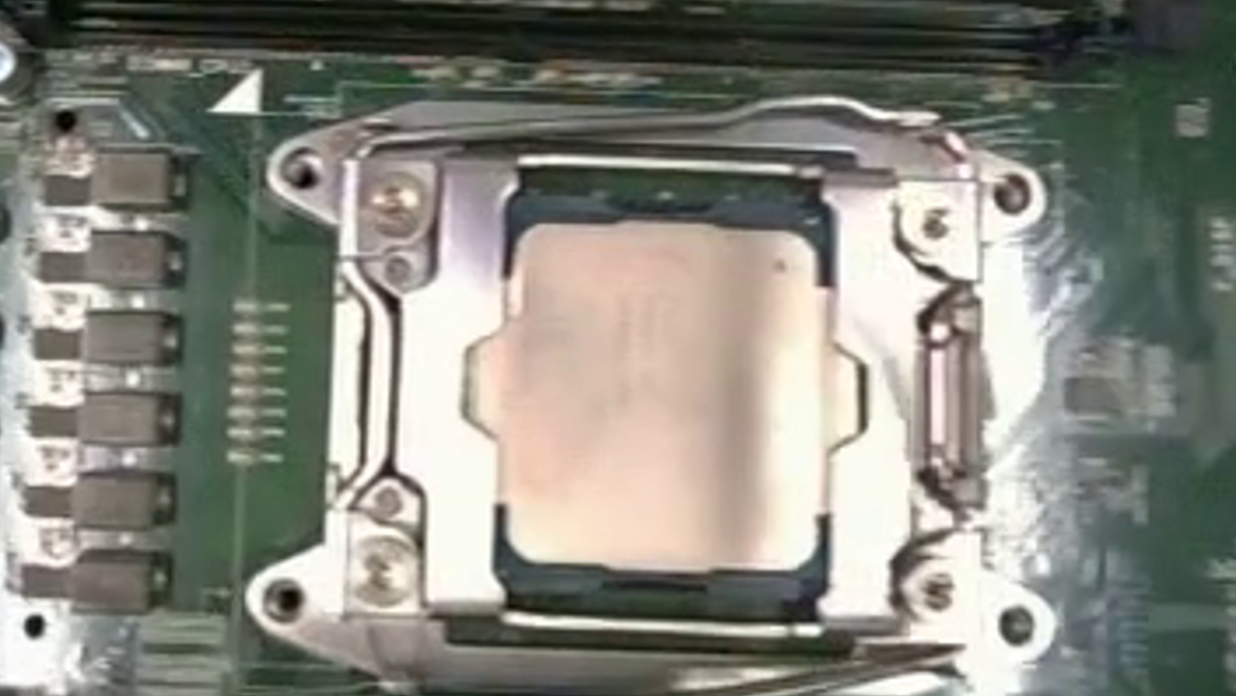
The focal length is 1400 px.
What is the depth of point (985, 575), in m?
0.177
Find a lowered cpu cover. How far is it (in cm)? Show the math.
Pixel: (404, 396)
Edges: (329, 409), (990, 392)
Apparent size = √((990 − 329)² + (409 − 392)²) = 661 px
Actual size ≈ 8.4 cm
Depth = focal length × actual size / apparent size = 1400 × 8.4 / 661 = 17.8 cm
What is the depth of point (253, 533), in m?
0.179
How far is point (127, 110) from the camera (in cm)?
18.5
